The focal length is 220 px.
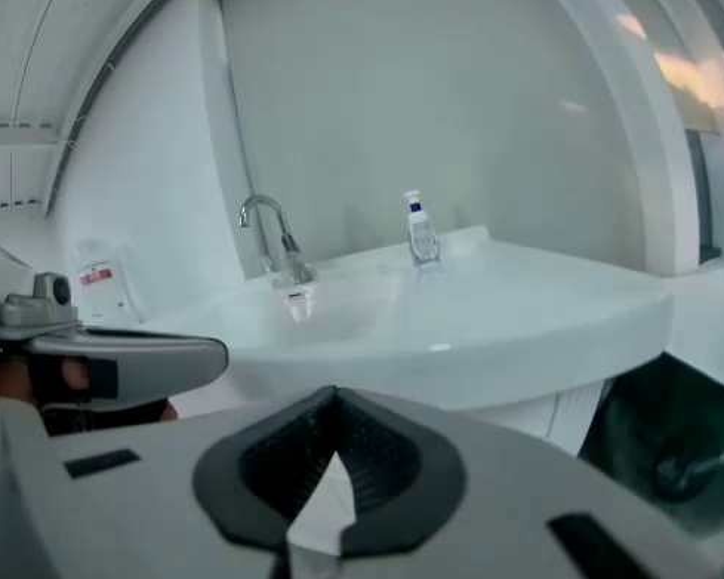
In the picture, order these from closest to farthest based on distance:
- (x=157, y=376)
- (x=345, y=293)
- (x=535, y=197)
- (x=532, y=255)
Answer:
(x=157, y=376), (x=532, y=255), (x=345, y=293), (x=535, y=197)

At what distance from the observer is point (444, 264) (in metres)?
0.46

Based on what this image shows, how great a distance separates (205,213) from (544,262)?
3.081ft

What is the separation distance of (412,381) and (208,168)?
907mm

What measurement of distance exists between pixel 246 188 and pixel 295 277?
47.8cm

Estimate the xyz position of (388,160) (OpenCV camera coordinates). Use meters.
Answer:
(0.091, -0.414, 0.659)

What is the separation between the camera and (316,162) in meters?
0.70

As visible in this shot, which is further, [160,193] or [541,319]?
[160,193]

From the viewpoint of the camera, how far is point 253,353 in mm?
159

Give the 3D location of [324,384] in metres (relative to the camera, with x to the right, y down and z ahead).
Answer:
(-0.024, 0.063, 0.140)

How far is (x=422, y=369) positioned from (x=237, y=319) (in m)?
0.58

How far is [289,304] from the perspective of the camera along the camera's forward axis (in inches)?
21.88

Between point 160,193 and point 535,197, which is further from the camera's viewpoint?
point 160,193

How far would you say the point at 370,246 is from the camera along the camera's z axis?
742mm

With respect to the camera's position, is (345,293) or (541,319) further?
(345,293)

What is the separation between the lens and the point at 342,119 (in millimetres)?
646

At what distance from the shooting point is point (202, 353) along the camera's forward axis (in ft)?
0.35

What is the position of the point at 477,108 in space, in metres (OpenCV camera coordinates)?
(0.381, -0.572, 0.558)

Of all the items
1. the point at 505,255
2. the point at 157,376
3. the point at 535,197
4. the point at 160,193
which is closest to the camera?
the point at 157,376

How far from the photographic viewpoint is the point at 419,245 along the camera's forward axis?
481 mm

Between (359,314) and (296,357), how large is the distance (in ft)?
1.16

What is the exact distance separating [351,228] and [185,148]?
0.73m

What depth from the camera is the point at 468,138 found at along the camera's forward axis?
593 mm
